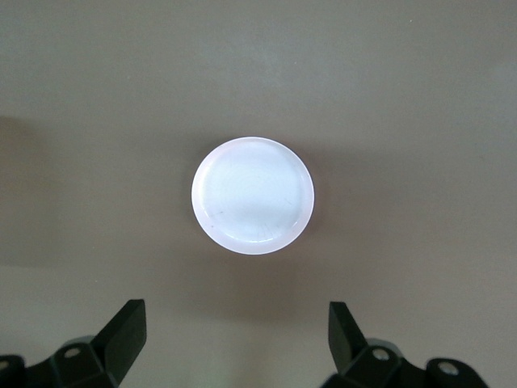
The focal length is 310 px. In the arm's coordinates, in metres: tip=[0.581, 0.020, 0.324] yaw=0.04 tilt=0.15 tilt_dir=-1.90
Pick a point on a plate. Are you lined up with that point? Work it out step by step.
Plate: pixel (252, 186)
Where the gripper would land: (262, 180)
Offset right in the image ≈ -0.015 m
Offset up in the image ≈ -0.009 m
Image right, in the arm's axes = (cos(yaw), sin(yaw)) = (cos(0.04), sin(0.04)) = (0.999, 0.040)
Image up, in the arm's axes = (-sin(yaw), cos(yaw)) = (-0.040, 0.999)
Move = offset right × image right + offset up × image up = -0.015 × (0.999, 0.040) + (-0.009) × (-0.040, 0.999) = (-0.015, -0.010) m
Goal = tip + move = (0.581, 0.020) + (-0.015, -0.010) = (0.566, 0.010) m
Length of the move = √((-0.015)² + (-0.010)²) = 0.018 m
Lined up (within 0.02 m)? 0.018 < 0.02, so yes
